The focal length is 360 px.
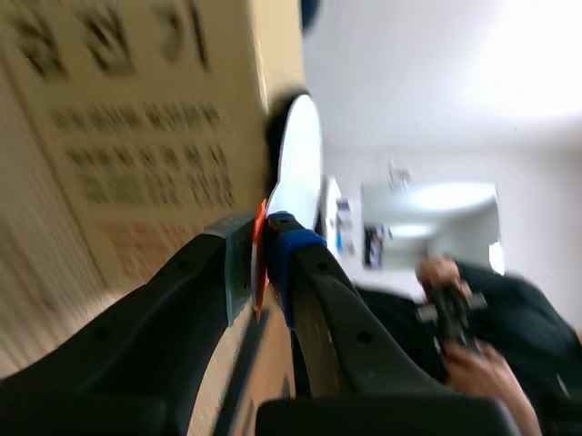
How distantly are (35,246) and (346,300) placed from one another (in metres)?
0.159

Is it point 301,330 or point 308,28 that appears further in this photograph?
point 308,28

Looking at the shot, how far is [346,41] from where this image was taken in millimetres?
1370

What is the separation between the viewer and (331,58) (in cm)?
147.3

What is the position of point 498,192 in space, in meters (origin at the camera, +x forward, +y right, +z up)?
(2.237, 1.282, 0.151)

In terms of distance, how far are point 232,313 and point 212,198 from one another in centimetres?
5.7

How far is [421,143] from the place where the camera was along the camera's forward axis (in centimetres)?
217.9

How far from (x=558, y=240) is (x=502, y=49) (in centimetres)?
137.9

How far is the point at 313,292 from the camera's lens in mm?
80

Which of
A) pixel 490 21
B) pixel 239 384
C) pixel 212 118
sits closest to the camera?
pixel 212 118

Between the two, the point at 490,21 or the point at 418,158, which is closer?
the point at 490,21

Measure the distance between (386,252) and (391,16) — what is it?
1700 millimetres

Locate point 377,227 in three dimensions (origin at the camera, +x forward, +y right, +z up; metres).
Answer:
(2.569, 0.585, -0.085)

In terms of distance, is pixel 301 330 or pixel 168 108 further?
pixel 168 108

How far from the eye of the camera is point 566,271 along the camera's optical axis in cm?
210.9

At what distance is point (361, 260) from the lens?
2488 mm

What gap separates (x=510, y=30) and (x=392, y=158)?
120.1cm

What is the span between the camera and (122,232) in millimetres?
170

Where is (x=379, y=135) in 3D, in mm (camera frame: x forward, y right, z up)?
(2134, 498, 481)

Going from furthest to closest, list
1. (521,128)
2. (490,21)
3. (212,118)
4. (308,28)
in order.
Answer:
(521,128), (490,21), (308,28), (212,118)

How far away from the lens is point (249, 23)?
112 mm

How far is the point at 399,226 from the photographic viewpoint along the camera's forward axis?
255.3 cm

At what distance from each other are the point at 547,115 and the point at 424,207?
93.3cm
